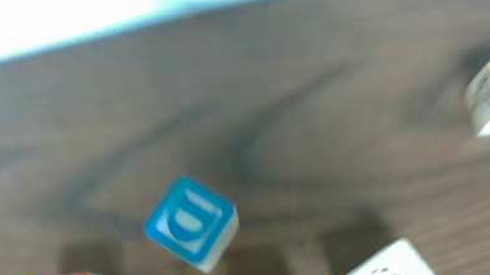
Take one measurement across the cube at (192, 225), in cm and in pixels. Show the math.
True size ~ 3.0 cm
Edges: (175, 252), (214, 192)
Apparent size = sqrt((214 - 175)**2 + (252 - 192)**2) = 72 px
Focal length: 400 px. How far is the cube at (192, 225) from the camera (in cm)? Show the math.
Distance from the camera = focal length * true size / apparent size = 400 * 3.0 / 72 = 16.7 cm
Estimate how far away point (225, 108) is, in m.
0.225
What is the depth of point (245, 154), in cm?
21.6
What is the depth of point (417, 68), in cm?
23.4
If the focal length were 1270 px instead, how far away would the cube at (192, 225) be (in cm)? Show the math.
Distance from the camera = focal length * true size / apparent size = 1270 * 3.0 / 72 = 52.9 cm
